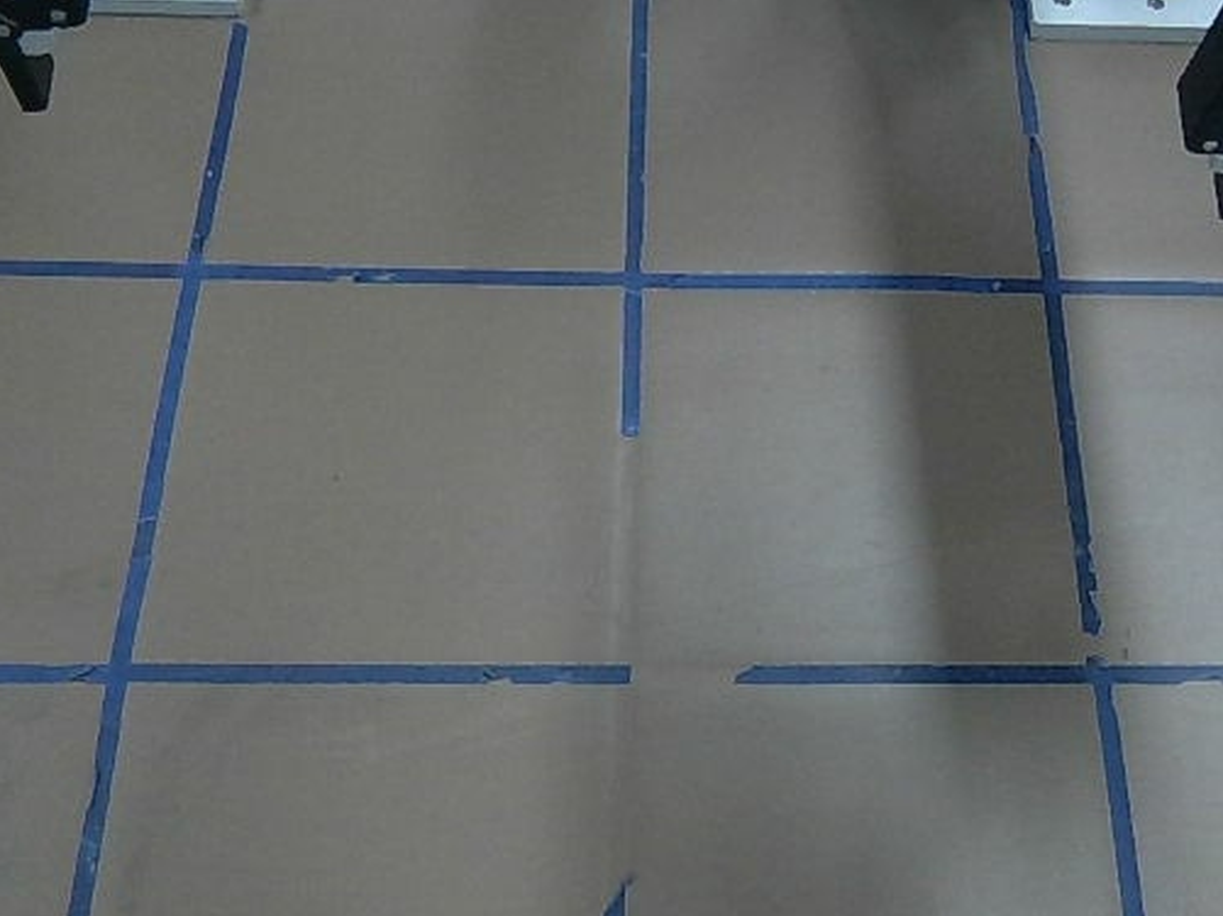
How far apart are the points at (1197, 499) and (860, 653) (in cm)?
20.7
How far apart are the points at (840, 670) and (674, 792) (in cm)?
10.5
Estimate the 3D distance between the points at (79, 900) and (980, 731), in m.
0.433
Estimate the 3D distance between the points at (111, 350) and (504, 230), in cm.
22.6
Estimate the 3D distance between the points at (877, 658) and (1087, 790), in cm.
12.1
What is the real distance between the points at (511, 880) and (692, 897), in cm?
8.5
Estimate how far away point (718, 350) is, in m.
0.948
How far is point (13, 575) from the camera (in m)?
0.865
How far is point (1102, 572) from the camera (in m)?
0.896
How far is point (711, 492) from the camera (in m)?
0.907
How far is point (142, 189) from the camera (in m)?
0.985
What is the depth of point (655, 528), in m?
0.898
